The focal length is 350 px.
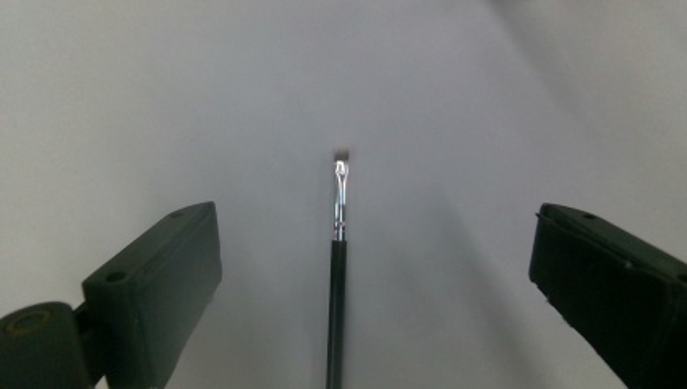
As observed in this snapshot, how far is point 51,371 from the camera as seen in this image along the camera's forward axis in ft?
0.17

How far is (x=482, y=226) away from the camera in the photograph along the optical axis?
13.5 centimetres

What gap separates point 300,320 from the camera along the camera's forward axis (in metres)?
0.13

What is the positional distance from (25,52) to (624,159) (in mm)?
246

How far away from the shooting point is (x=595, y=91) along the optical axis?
0.454ft

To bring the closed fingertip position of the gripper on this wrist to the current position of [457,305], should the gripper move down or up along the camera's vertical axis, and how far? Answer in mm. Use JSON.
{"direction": "down", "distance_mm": 36}

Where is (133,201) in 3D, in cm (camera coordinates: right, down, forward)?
(-8.3, 0.3, 13.9)

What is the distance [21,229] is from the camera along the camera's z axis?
0.14 metres

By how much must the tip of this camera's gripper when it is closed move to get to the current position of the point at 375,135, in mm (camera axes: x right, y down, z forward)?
(4, -29, 27)

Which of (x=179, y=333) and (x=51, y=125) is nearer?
(x=179, y=333)

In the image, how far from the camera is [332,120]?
0.459ft

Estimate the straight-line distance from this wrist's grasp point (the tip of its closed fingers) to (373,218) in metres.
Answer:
0.02

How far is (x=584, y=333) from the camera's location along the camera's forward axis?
77 mm

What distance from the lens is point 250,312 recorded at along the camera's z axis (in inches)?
5.30

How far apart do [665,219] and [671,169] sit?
2.0cm

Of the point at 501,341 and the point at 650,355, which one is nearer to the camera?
the point at 650,355

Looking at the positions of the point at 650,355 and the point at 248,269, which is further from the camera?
the point at 248,269

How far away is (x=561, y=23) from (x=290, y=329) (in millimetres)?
162

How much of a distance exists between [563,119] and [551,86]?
0.01 m

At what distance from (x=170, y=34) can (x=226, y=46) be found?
0.02m

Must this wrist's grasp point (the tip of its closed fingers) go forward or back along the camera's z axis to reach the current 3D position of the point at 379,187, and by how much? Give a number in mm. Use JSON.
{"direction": "forward", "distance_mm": 25}

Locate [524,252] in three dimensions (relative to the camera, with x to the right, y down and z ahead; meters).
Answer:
(0.069, 0.022, 0.134)

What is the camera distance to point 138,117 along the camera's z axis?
0.14 m

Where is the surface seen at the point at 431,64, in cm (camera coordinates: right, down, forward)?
(3.6, -5.2, 14.1)
